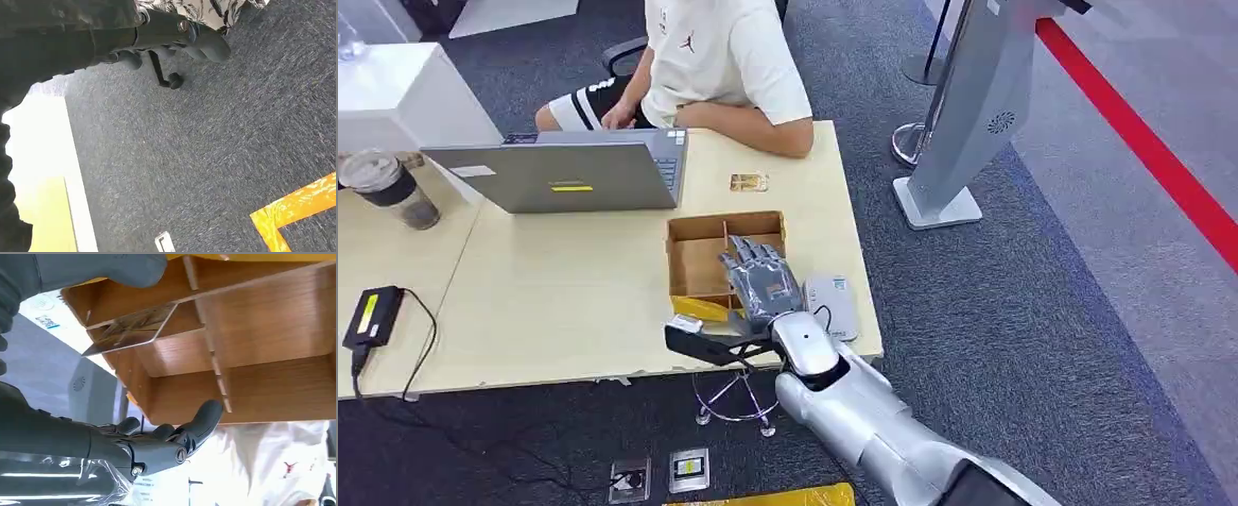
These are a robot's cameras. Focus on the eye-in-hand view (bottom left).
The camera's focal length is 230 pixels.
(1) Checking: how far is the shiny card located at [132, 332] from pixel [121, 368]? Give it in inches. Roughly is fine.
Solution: Around 4 in
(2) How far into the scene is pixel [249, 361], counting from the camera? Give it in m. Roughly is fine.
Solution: Around 0.24 m
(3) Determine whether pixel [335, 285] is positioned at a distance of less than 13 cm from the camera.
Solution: No
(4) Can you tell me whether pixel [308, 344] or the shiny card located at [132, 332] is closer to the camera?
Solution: The shiny card located at [132, 332]
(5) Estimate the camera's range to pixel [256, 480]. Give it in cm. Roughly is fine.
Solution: Around 58 cm
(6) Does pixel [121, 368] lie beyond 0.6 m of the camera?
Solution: No
